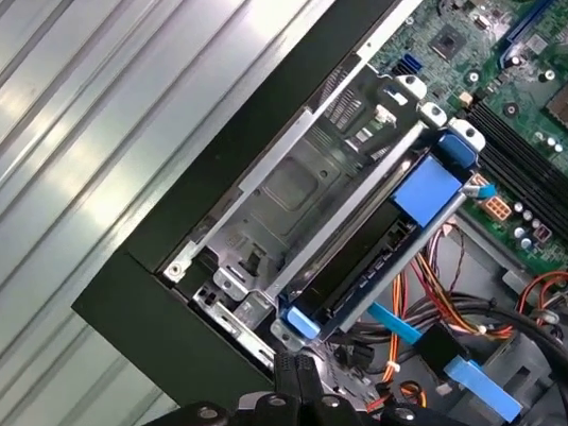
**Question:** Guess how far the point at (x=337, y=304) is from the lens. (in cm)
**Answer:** 20.1

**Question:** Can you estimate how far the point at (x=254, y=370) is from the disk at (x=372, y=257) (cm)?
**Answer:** 7.4

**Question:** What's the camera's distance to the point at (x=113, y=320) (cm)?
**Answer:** 17.9

